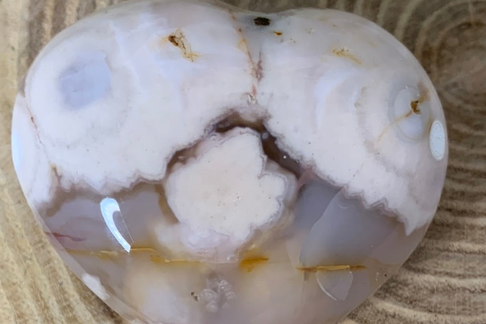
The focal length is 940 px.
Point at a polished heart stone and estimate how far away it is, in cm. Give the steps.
Pixel: (230, 169)
Edges: (12, 143), (439, 191)
Size in the image = √((439 - 12)² + (191 - 143)²) = 430 px
Physical size ≈ 6.1 cm
Depth = focal length × physical size / size in the image = 940 × 6.1 / 430 = 13.3 cm
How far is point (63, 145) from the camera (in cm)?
13.4
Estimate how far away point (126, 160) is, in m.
0.131
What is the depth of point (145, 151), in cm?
13.1
